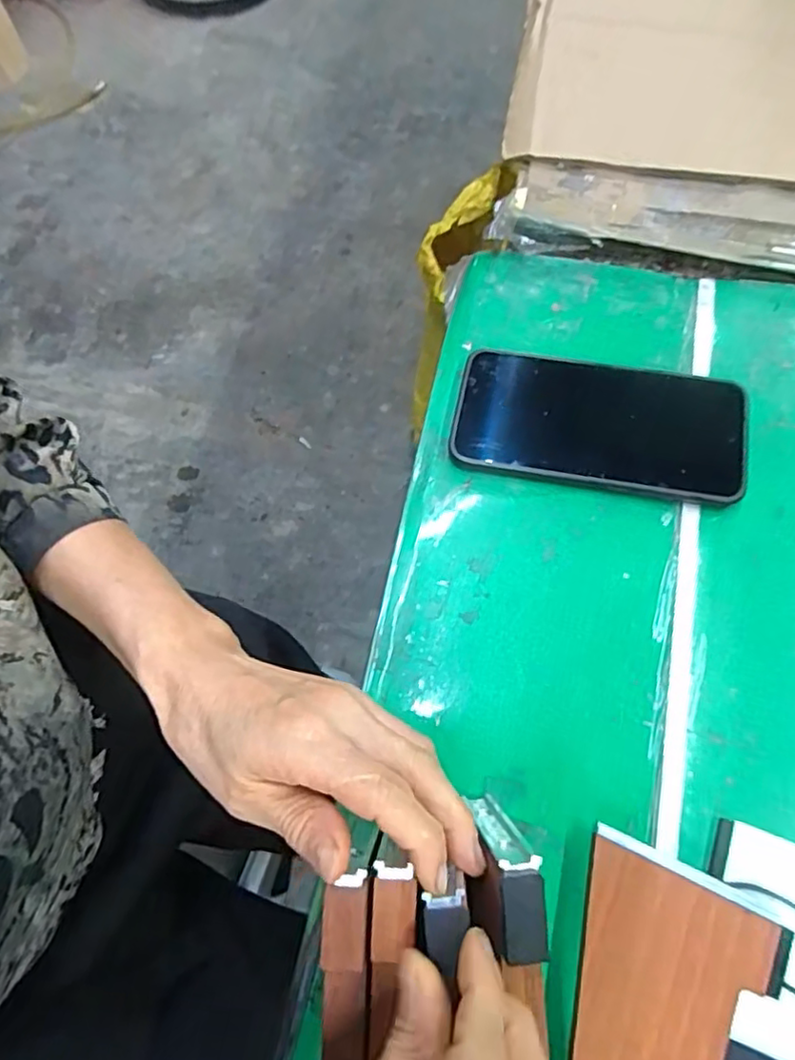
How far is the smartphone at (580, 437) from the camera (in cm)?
35.6
